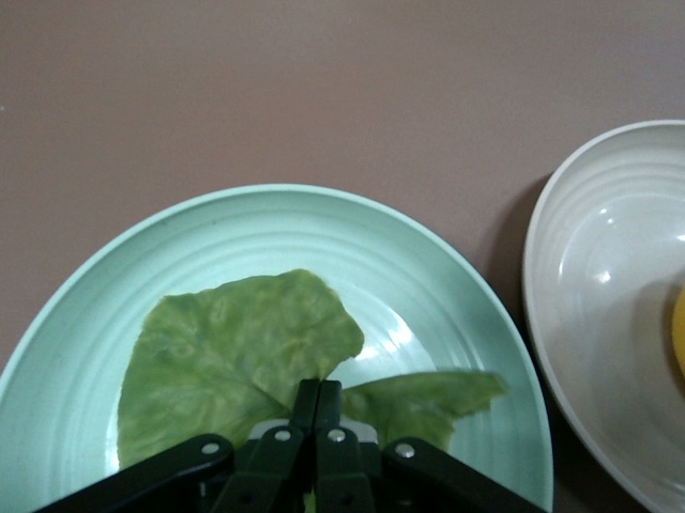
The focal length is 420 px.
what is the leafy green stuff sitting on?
it's on the mint green plate.
Could you work out the distance between the leaf located at <241, 352> and the plate located at <450, 278>, in inches? Digits only.
3.6
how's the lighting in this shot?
a bit dim, with some glare
Measure how far point <41, 184> and point <254, 18> are from each other. Give it in inches. Digits only.
5.7
please estimate depth for the leaf located at <241, 352>
Give it in inches. Digits only.
6.6
How far is it from point <28, 253> over to point <617, 262>, in inches? Digits only.
10.8
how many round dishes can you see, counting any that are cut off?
there are two round dishes.
